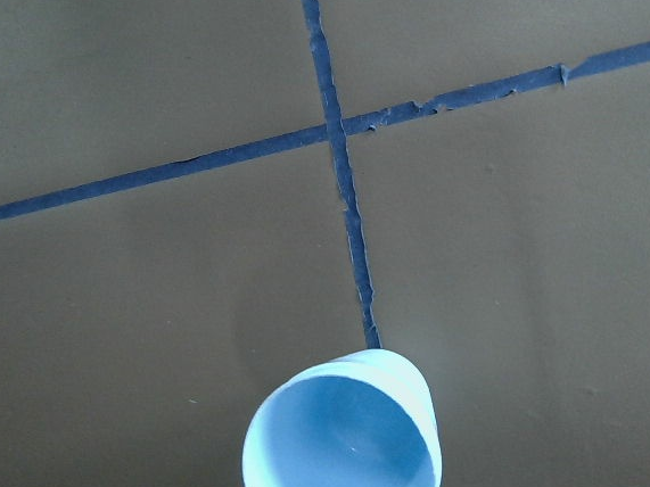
So which is further, pixel (191, 21) or pixel (467, 83)? Use a full sentence. Of pixel (191, 21) and pixel (467, 83), the more remote from the camera is pixel (191, 21).
Compute the norm of the vector from pixel (467, 83) to pixel (521, 159). Use a full sentence. Measured point to point, pixel (467, 83) and pixel (521, 159) are 51 mm apart.
Find the distance between pixel (263, 8) and the camera. Tell me briefly. Pixel (263, 8) is at a depth of 316 mm.
Range to pixel (485, 265)? Use a full sentence. Seen from the camera, pixel (485, 265) lies at a depth of 285 mm.
Estimate depth: pixel (511, 313). Tell me briefly. The range from the camera to pixel (511, 313) is 281 mm.
How far into the scene is pixel (521, 159), counting from the camera? Tell me briefly. Pixel (521, 159) has a depth from the camera of 279 mm.
Tell me the distance between the camera and pixel (385, 274). Use a full sentence. Seen from the camera, pixel (385, 274) lies at a depth of 299 mm.
